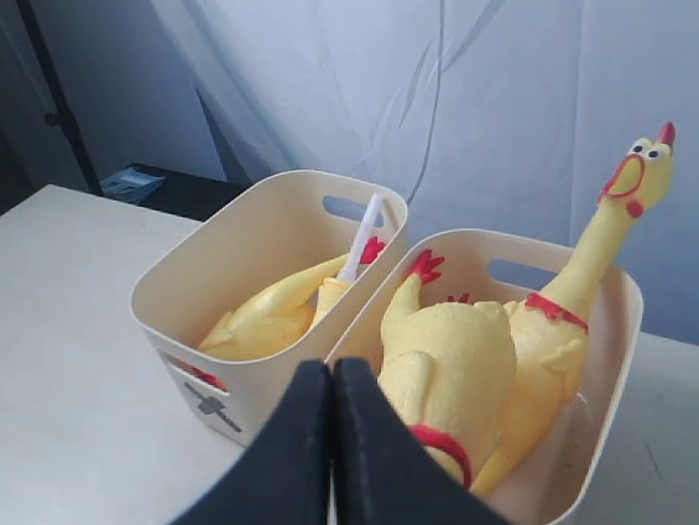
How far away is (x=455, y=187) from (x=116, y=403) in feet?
1.528

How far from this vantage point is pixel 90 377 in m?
0.648

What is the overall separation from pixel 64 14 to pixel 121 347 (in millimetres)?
849

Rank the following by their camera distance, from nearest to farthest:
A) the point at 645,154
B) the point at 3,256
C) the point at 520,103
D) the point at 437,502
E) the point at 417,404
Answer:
the point at 437,502 < the point at 417,404 < the point at 645,154 < the point at 520,103 < the point at 3,256

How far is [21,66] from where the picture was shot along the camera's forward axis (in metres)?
1.509

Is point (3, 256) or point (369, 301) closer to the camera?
point (369, 301)

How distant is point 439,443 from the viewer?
334mm

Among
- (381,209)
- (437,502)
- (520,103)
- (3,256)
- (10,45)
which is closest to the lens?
(437,502)

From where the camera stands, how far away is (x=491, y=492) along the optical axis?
19.19 inches

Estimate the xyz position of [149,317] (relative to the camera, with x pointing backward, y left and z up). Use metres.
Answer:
(-0.524, 0.173, -0.047)

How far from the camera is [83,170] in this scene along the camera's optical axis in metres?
1.083

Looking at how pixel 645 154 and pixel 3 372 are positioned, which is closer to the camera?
pixel 645 154

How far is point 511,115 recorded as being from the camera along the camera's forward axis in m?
0.666

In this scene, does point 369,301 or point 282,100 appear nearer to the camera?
point 369,301

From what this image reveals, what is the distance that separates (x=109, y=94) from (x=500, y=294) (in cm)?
105.1

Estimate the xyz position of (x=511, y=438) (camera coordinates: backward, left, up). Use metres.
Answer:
(-0.435, -0.112, -0.122)

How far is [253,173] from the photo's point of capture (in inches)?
43.85

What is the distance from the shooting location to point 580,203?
685 millimetres

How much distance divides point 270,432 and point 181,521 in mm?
23

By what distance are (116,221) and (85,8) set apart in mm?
533

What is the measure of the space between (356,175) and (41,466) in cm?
52.3

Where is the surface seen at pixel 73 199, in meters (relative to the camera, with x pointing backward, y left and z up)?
(-0.937, 0.428, 0.097)

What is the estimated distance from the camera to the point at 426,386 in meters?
0.354
